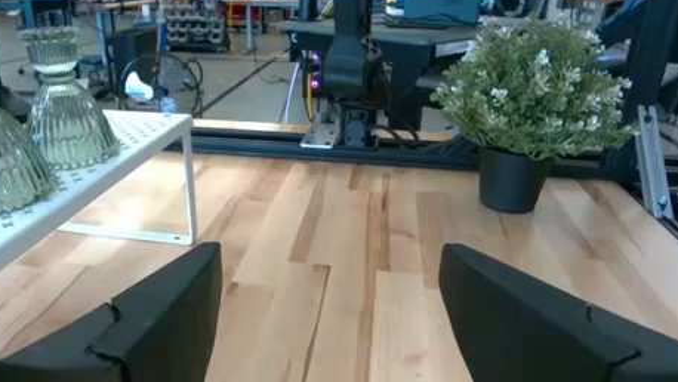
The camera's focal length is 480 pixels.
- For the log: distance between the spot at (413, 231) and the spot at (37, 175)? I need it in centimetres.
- 38.7 centimetres.
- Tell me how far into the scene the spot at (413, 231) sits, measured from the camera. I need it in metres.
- 0.552 metres.
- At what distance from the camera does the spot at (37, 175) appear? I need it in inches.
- 10.9 inches.
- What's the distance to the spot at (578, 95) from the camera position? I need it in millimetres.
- 507 millimetres.
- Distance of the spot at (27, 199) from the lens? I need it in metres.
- 0.267 metres.
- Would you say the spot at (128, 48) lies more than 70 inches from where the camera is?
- Yes.
